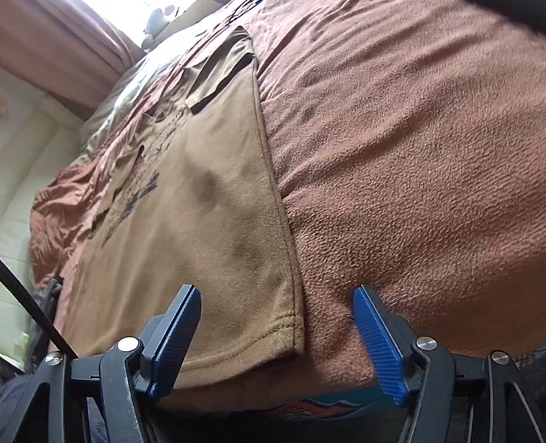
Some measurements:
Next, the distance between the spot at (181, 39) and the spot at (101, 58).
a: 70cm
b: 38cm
a
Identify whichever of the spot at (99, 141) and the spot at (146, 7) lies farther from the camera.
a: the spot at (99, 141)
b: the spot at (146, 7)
b
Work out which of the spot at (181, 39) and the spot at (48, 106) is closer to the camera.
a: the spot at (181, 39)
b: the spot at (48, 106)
a
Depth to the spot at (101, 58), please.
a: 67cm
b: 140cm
b
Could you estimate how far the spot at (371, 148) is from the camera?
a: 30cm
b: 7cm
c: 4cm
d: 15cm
d
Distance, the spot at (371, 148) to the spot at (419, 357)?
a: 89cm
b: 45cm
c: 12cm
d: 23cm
c
